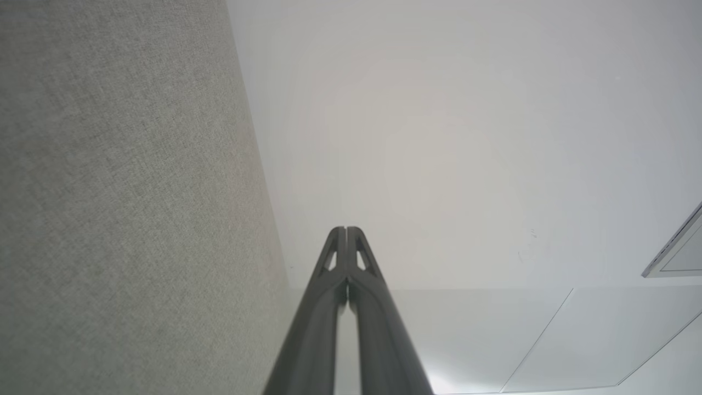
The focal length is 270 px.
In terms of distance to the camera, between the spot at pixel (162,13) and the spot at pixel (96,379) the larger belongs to the spot at pixel (162,13).
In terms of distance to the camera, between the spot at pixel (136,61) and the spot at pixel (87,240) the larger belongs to the spot at pixel (136,61).
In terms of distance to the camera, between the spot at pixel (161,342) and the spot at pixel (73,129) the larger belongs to the spot at pixel (161,342).
